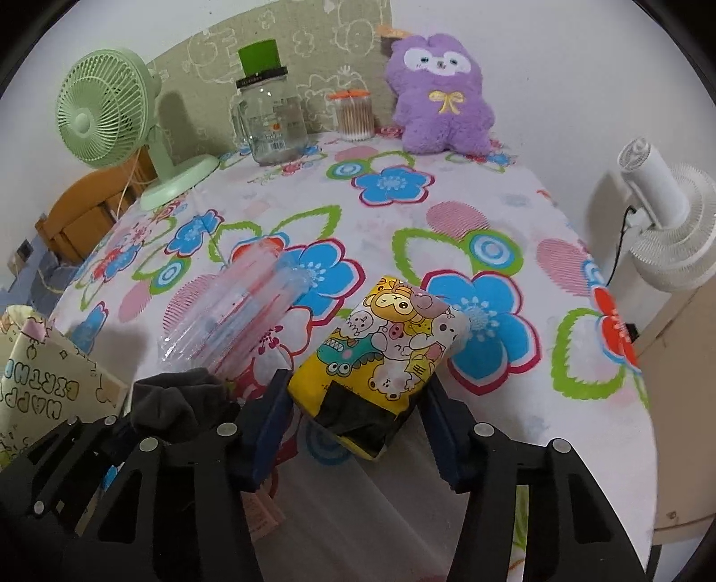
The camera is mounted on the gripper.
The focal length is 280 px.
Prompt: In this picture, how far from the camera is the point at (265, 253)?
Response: About 17.3 centimeters

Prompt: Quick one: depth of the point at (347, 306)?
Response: About 16.7 centimeters

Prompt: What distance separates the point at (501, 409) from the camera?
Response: About 11.5 centimeters

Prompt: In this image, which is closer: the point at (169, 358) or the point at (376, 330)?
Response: The point at (376, 330)

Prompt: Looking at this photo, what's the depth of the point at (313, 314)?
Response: About 16.6 centimeters

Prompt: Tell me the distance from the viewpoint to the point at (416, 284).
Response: About 17.0 centimeters

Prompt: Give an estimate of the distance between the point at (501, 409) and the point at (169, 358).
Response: About 18.6 centimeters

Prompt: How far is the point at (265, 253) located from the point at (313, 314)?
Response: About 5.3 centimeters

